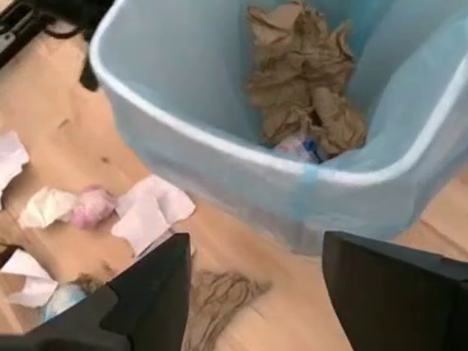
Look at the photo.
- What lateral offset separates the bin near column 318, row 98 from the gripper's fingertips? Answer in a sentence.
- Laterally, the bin near column 318, row 98 lies away from the gripper tips by 0.077 metres right.
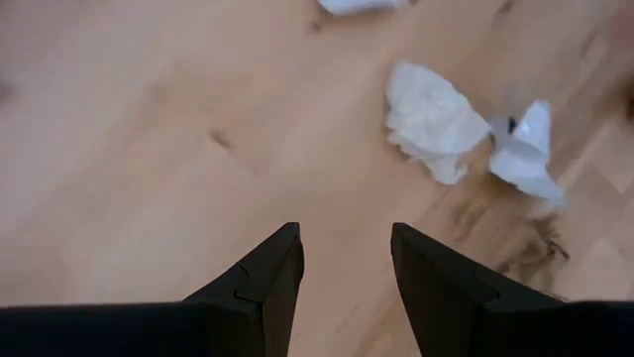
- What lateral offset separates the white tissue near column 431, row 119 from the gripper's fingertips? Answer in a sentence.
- Laterally, the white tissue near column 431, row 119 lies away from the gripper tips by 0.059 metres right.
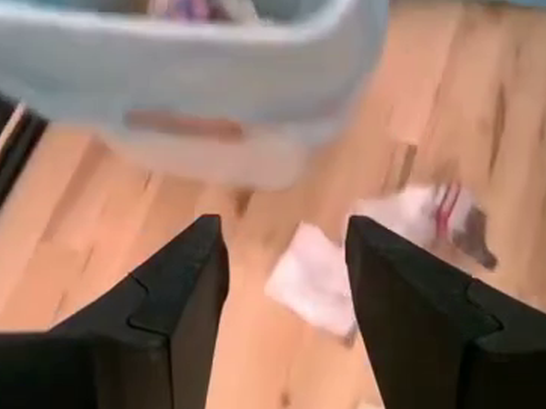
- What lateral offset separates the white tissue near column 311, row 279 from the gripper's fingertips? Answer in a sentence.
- Laterally, the white tissue near column 311, row 279 lies away from the gripper tips by 0.046 metres right.
